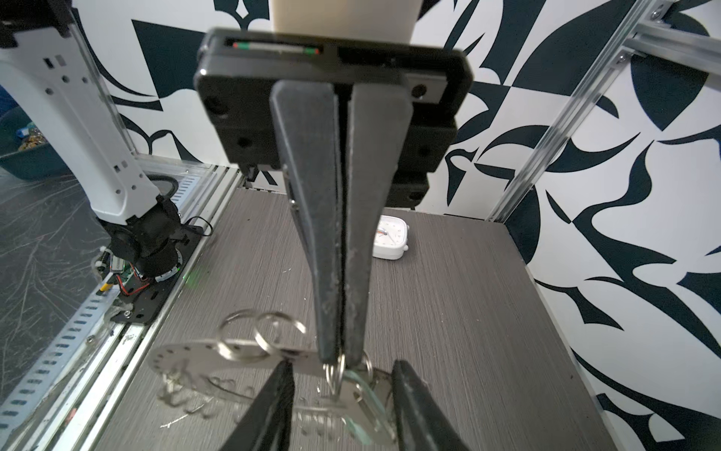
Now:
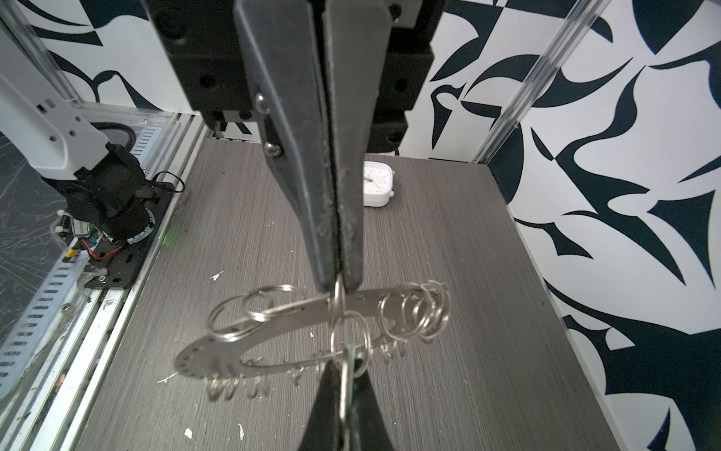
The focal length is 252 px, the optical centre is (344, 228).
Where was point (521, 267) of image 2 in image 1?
[544, 333]
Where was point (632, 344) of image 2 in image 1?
[681, 437]
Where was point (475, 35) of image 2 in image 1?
[486, 108]
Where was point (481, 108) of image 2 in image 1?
[495, 170]
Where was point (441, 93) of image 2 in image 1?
[455, 156]
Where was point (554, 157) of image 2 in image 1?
[572, 220]
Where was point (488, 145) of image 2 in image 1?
[503, 205]
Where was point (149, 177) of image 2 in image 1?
[182, 221]
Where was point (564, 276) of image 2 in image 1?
[593, 348]
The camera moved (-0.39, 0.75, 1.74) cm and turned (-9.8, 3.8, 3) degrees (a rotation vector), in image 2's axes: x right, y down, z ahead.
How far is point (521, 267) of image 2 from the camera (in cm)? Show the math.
In image 1: (544, 333)
Lens distortion: small
Corrected for the turn = (544, 333) rotated by (9.8, -3.8, -3) degrees = (513, 273)
Shift in x = 513 - 521 = -8 px, too small to triangulate
Depth by eye ≈ 51.1 cm
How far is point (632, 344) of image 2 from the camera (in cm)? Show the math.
In image 1: (681, 437)
Lens distortion: small, but non-square pixels can throw off triangulation
Depth by eye ≈ 38.4 cm
